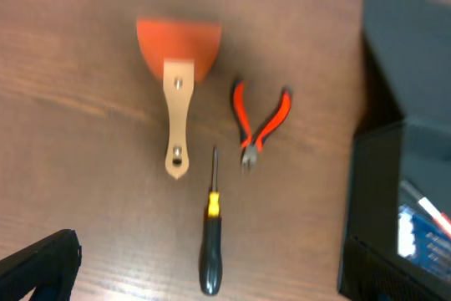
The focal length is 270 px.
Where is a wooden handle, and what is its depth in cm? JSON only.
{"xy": [179, 69], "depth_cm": 30.2}
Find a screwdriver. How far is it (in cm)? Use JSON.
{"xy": [210, 271], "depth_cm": 26.7}
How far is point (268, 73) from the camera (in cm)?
33.5
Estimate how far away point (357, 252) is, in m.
0.087
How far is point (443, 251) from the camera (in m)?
0.311
